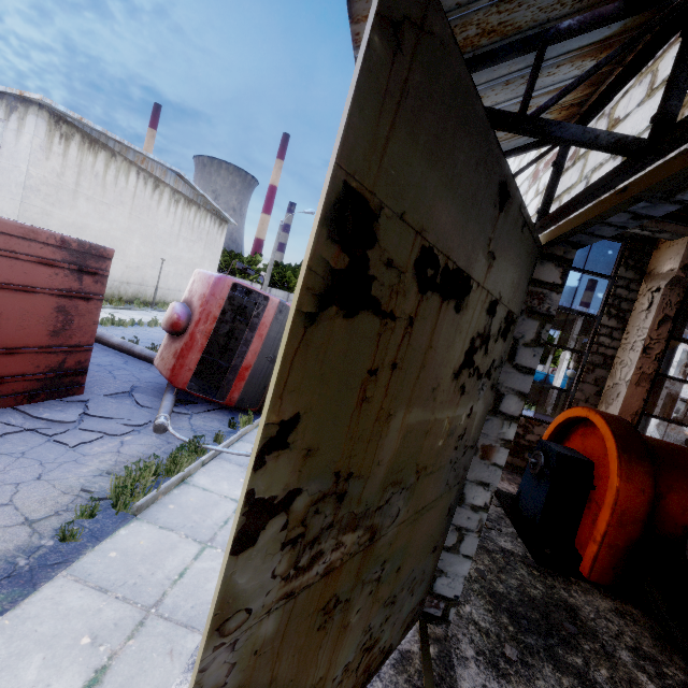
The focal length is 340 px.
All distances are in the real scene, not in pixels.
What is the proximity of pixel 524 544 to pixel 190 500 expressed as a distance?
17.2 feet

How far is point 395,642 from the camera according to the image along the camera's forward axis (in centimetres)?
300

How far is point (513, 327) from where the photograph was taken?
3152 millimetres

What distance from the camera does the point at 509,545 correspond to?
5387 mm

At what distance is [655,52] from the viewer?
2.15 metres

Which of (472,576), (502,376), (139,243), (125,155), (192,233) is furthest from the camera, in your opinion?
(192,233)

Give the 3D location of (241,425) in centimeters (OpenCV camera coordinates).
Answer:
(-232, 184, 779)

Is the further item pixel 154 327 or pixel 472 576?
pixel 154 327

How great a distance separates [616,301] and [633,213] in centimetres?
834

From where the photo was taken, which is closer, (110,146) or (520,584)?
(520,584)

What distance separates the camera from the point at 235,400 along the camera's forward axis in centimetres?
836

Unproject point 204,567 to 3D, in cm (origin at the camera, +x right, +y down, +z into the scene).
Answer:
(-157, 252, 389)

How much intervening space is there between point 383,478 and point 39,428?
640cm

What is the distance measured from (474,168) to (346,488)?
5.41ft

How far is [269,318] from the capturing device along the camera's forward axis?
8.39 m

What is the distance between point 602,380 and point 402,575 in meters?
8.94

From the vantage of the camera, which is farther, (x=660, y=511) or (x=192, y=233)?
(x=192, y=233)

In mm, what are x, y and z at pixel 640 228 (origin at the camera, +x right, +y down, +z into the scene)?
(6830, -2665, 7934)

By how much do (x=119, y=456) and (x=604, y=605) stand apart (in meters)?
7.31

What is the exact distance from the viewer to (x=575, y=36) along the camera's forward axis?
187cm

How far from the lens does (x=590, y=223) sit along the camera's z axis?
8.02 feet

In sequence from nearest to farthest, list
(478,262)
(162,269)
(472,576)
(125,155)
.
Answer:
1. (478,262)
2. (472,576)
3. (125,155)
4. (162,269)

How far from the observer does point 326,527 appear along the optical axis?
1.53 meters
